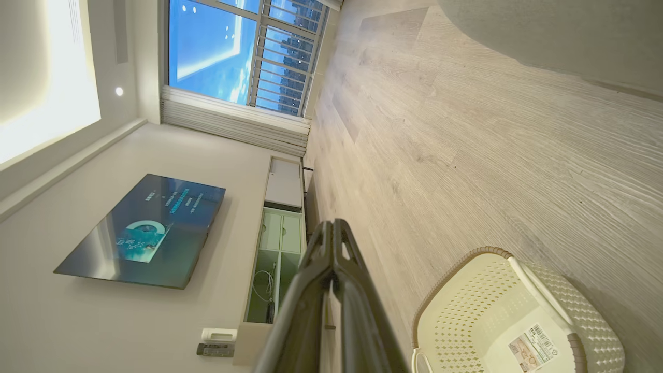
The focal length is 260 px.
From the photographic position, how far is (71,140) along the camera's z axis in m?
2.571

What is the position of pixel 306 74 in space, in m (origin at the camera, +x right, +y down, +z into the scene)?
(-0.373, -1.732, 3.976)

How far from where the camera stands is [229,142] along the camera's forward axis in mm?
3745

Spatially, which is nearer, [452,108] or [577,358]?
[577,358]

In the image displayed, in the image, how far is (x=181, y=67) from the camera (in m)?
3.912

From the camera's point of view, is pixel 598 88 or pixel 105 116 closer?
pixel 598 88

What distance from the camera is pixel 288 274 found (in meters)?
1.818

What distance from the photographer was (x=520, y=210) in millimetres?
542

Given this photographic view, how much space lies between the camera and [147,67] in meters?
3.475

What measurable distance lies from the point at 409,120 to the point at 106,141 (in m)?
3.427

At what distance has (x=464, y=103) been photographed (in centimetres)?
76.5

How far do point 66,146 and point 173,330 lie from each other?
7.896 ft

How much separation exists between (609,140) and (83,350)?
209.0 centimetres

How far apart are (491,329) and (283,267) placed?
1450mm

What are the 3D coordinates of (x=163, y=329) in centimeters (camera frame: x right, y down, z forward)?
(-94.1, 79.9, 142.5)

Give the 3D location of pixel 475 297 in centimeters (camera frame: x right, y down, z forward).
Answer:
(29.3, 22.4, 51.8)

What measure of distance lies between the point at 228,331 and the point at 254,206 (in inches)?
50.73

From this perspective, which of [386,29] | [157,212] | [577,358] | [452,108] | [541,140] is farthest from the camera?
[157,212]

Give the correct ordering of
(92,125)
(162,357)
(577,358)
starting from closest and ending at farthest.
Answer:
(577,358)
(162,357)
(92,125)

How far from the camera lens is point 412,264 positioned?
874 mm

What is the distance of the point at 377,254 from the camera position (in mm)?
1116

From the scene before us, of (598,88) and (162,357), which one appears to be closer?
(598,88)

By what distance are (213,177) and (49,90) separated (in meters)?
1.647
